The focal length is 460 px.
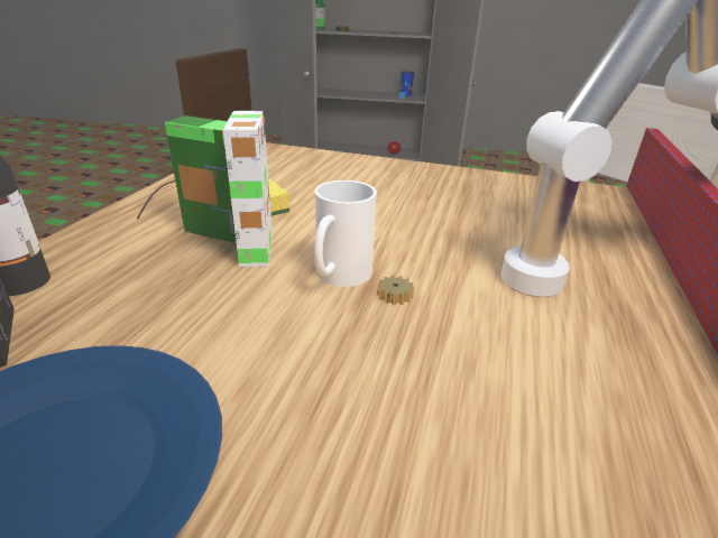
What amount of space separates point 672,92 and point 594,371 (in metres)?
0.330

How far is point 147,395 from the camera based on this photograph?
1.312 feet

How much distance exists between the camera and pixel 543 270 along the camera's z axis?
550 mm

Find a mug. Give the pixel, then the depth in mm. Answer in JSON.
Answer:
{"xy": [344, 232], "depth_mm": 532}

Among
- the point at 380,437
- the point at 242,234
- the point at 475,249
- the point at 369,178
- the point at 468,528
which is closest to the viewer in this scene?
the point at 468,528

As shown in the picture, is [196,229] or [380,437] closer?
[380,437]

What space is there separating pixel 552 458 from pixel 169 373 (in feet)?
1.083

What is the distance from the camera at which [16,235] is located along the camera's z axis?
51.0cm

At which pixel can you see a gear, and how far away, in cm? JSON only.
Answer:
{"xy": [395, 290], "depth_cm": 54.0}

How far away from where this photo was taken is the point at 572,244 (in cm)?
68.7

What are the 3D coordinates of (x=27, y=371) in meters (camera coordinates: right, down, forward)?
(-0.292, 0.091, 0.409)

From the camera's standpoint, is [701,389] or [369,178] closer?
[701,389]

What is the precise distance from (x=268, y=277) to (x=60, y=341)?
0.230 m

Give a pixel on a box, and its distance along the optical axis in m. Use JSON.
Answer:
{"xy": [249, 186], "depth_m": 0.548}

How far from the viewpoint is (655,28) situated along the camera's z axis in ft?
1.446

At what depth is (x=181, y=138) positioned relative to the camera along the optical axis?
60.5 cm

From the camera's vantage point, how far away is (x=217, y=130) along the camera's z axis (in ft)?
1.896

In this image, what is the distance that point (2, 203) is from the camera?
0.489 meters

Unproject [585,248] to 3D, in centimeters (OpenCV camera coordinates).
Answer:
(33.1, -3.0, 67.9)

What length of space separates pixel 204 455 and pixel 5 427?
174mm
